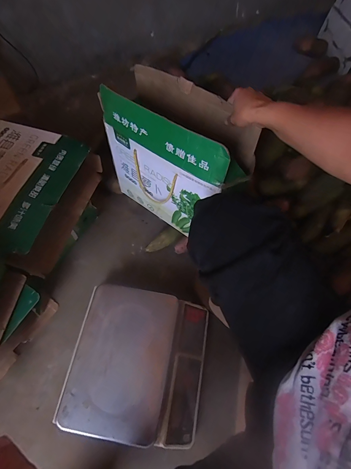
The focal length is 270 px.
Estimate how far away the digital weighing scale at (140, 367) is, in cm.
68.0
